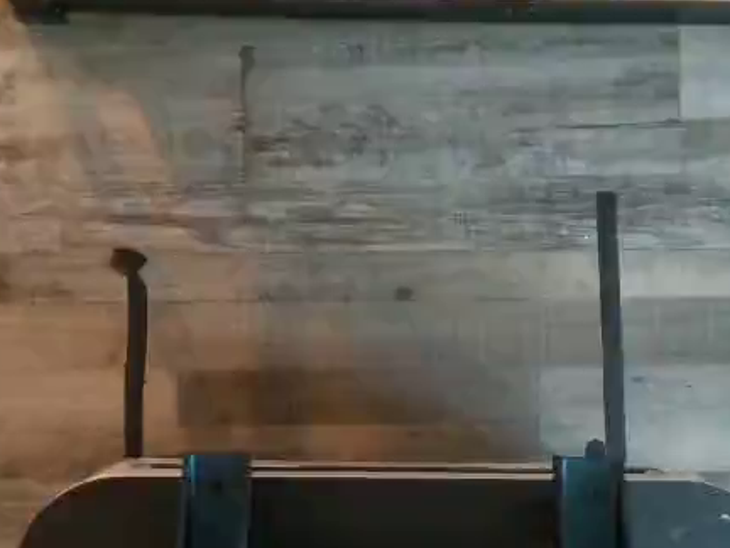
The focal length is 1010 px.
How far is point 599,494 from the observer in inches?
25.27

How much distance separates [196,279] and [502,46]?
0.374m

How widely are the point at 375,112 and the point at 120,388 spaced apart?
1.201ft

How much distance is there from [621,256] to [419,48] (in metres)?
0.280

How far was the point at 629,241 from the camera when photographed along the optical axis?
3.279 feet

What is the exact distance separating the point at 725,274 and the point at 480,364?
250 millimetres

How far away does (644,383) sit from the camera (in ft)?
3.250

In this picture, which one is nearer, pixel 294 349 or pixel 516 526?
pixel 516 526

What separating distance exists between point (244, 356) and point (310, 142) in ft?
0.713

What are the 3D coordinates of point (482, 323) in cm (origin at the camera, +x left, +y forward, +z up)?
(-11.4, 99.1, -4.8)

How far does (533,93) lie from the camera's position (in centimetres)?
100.7

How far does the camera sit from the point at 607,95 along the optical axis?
3.308 feet

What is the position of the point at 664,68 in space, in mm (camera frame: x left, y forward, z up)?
(-289, 1012, 197)

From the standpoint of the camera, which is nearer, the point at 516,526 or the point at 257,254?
the point at 516,526

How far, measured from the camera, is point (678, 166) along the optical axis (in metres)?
1.006

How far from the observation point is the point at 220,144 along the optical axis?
998 mm

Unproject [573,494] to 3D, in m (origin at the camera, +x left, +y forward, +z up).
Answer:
(-0.131, 0.640, -0.138)

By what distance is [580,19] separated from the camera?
0.995m

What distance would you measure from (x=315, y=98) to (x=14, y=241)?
1.068 ft

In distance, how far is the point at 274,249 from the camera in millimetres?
992
